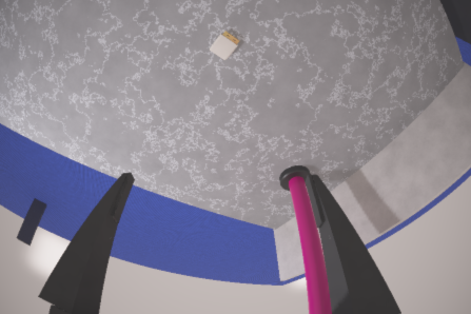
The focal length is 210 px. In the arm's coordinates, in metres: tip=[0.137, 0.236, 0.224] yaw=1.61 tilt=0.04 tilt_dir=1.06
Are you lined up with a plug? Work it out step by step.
Plug: at (224, 45)
Spot straight below the gripper: (224, 45)
Gap right in the image ≈ 0.000 m
Gap up in the image ≈ -0.001 m
Image right, in the arm's axes = (cos(yaw), sin(yaw)) = (cos(1.61), sin(1.61)) = (-0.039, 0.999)
Image up, in the arm's axes = (-sin(yaw), cos(yaw)) = (-0.999, -0.039)
Move = gap right * image right + gap up * image up = 0.000 * (-0.039, 0.999) + (-0.001) * (-0.999, -0.039) = (0.001, 0.000) m
Target = tip + move = (0.137, 0.236) + (0.001, 0.000) = (0.138, 0.236) m
Length of the move = sqrt(0.001^2 + 0.000^2) = 0.001 m
Lined up (within 0.02 m)? 0.001 < 0.02, so yes
